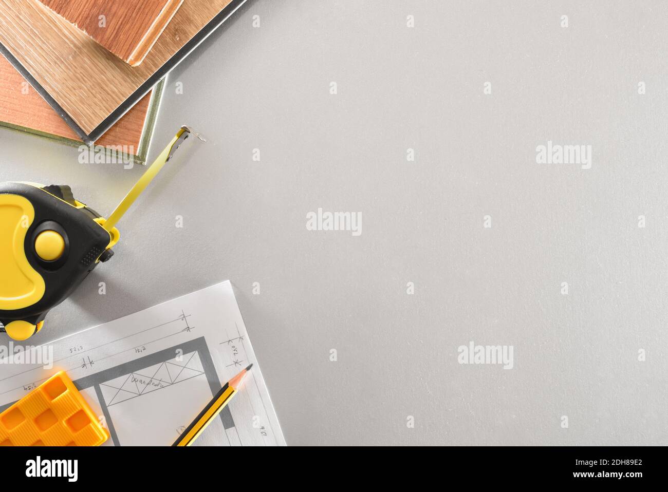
[request] distance camera the pencil at pixel (211, 410)
a) 31.1 cm
b) 66.0 cm
[reply] a) 31.1 cm
[request] distance camera the surface at (346, 409)
a) 33.0 cm
b) 16.0 cm
[reply] a) 33.0 cm
[request] I'm checking: the surface at (19, 67) further than 40 cm from the camera?
a) No
b) Yes
[reply] a) No
[request] For this image, determine the depth of the surface at (321, 343).
a) 32.9 cm
b) 15.3 cm
[reply] a) 32.9 cm
[request] Taking 20 cm as the threshold, is the surface at (178, 171) beyond it from the camera?
a) No
b) Yes
[reply] b) Yes
